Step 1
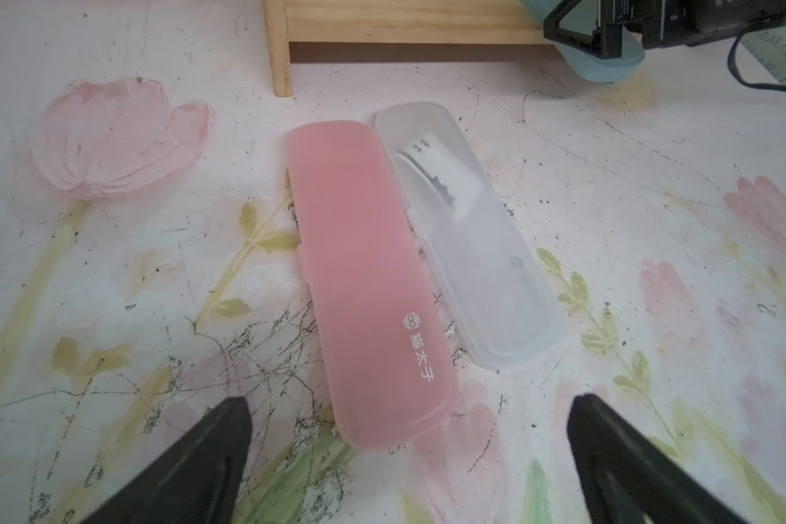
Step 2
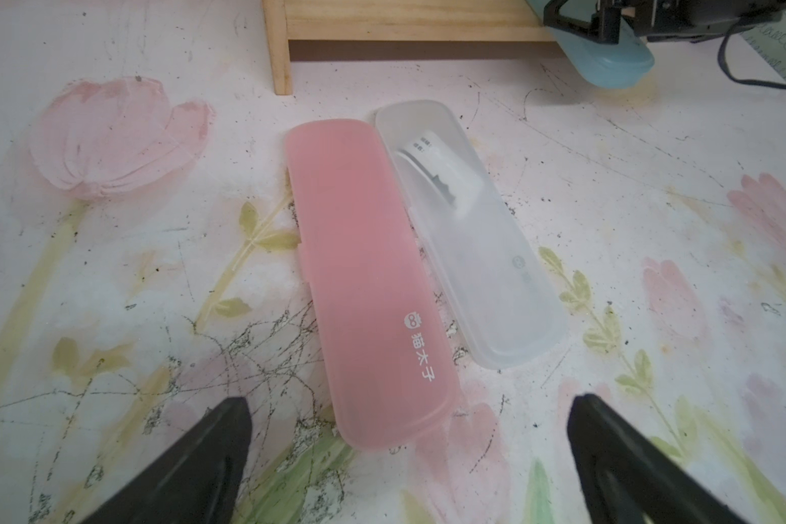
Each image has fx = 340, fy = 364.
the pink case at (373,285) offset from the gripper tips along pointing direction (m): 0.116
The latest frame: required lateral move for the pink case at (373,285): left
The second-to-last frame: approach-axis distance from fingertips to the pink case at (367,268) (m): 0.124
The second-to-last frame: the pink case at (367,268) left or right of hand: left
